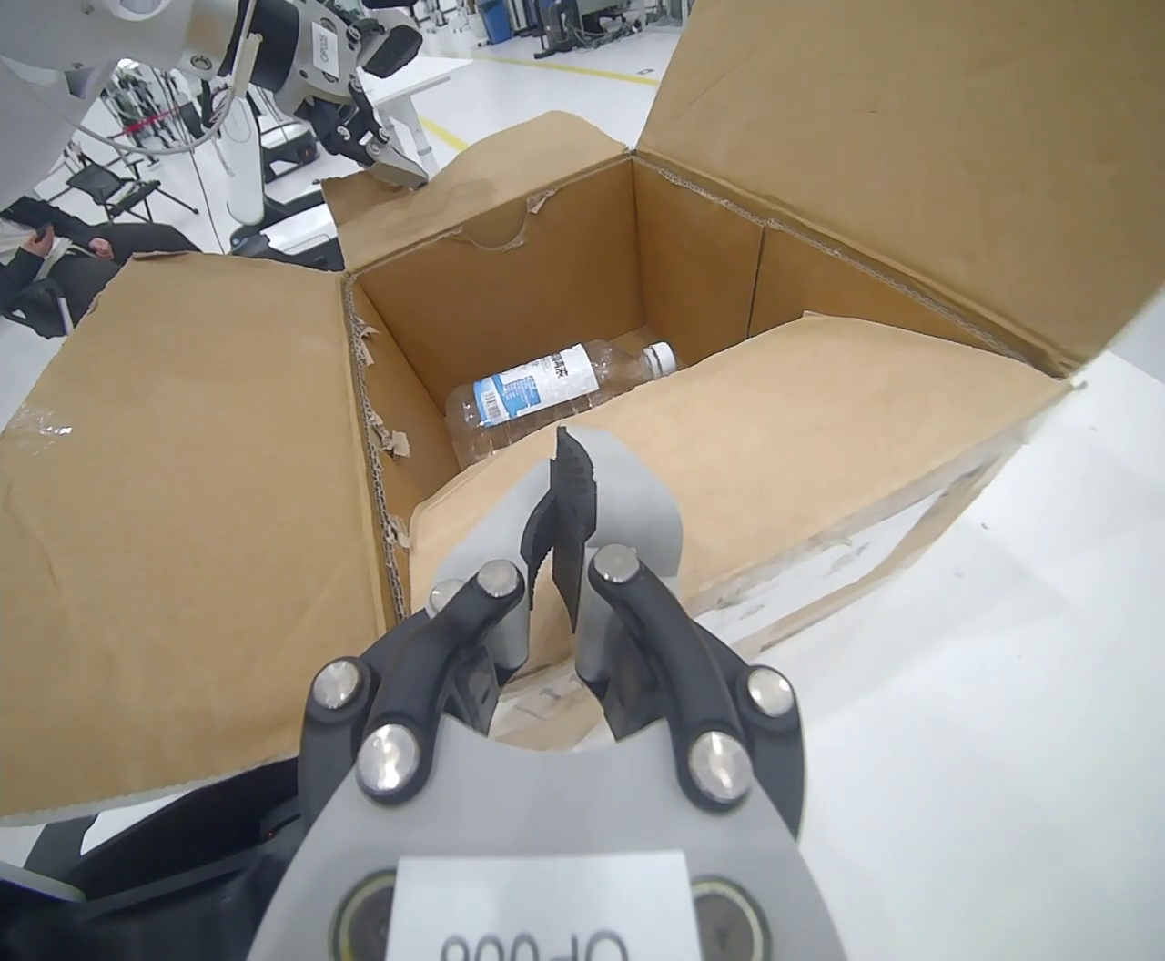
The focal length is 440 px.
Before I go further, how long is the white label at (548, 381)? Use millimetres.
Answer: 92 mm
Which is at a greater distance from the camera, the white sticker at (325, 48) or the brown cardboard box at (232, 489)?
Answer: the white sticker
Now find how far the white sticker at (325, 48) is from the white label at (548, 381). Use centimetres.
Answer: 27.4 cm
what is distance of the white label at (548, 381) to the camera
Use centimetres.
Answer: 33.4 cm
